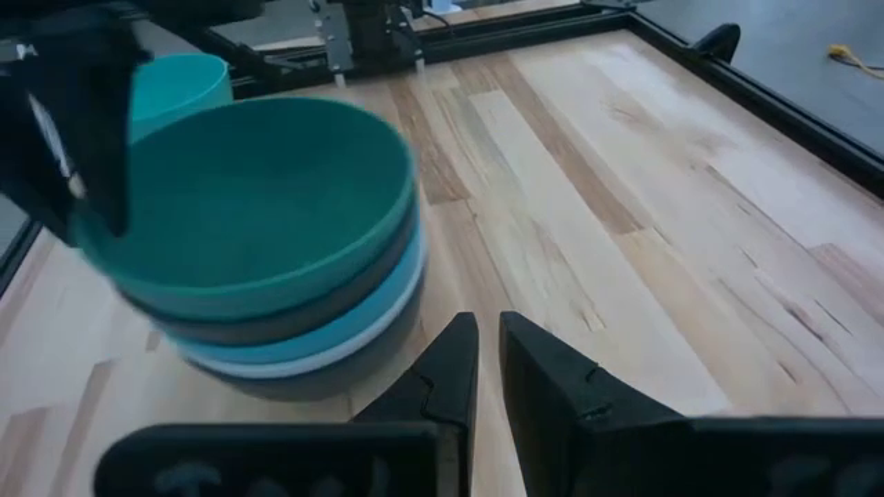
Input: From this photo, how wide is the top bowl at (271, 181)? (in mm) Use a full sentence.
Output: Measured across, the top bowl at (271, 181) comes to 138 millimeters.
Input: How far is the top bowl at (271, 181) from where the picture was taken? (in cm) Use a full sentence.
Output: The range from the camera to the top bowl at (271, 181) is 26.3 centimeters.
